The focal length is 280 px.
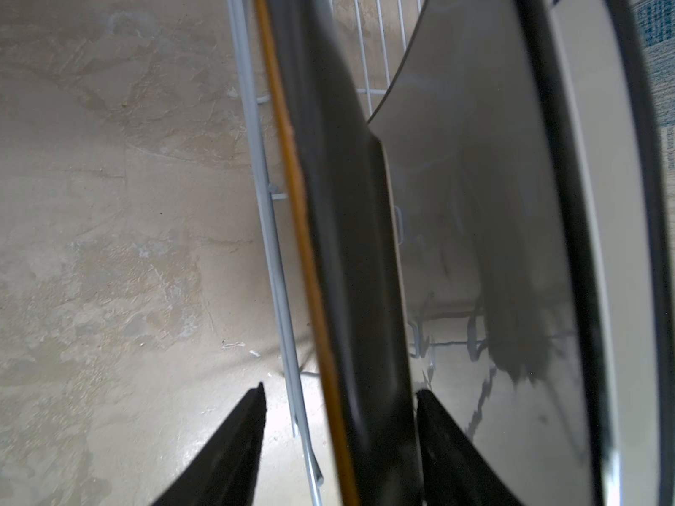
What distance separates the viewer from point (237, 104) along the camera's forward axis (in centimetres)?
22.9

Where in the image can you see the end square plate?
(336, 197)

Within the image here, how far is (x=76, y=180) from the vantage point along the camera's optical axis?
0.613 feet

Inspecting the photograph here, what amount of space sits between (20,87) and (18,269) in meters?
0.105

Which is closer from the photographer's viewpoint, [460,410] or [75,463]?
[460,410]

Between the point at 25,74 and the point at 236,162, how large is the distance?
5.09 inches

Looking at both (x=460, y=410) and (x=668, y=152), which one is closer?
(x=460, y=410)

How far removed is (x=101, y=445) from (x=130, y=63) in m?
0.249

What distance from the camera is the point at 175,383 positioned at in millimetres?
218

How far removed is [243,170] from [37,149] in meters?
0.124

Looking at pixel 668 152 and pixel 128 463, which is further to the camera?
pixel 668 152

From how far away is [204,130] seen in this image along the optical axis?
21.9 cm

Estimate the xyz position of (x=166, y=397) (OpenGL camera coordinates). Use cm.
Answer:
(-12.8, -10.1, -21.6)

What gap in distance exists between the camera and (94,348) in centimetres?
19.5

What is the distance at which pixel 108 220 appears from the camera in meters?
0.195

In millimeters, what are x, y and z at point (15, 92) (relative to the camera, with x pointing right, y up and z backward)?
(-197, 92, -172)

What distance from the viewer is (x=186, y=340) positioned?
0.220 metres

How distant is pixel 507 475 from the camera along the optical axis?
107mm
